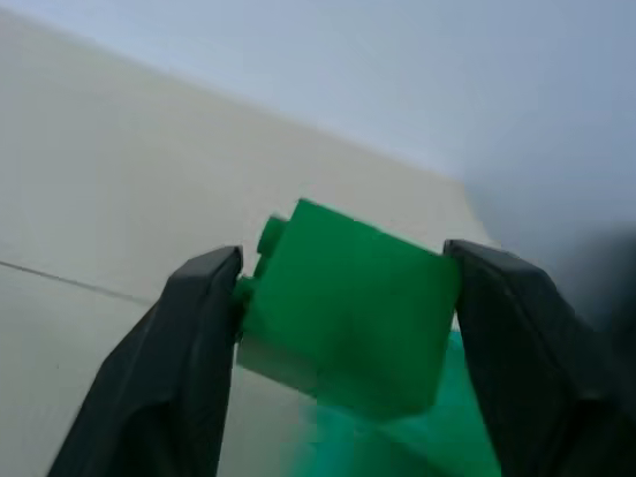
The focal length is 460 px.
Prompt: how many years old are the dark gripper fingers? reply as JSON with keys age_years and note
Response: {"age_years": null, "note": "can't tell age from a photo"}

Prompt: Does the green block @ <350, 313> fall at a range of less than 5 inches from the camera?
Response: yes

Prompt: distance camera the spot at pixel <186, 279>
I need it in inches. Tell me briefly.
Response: 3 inches from the camera.

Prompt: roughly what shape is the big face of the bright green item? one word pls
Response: Rectangular

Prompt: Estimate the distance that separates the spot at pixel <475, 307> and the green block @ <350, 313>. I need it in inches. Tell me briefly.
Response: Around 1 inch.

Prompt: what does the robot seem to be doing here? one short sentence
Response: It's gripping a green block, probably to move or place it.

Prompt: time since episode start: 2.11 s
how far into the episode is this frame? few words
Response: 2.11 s in

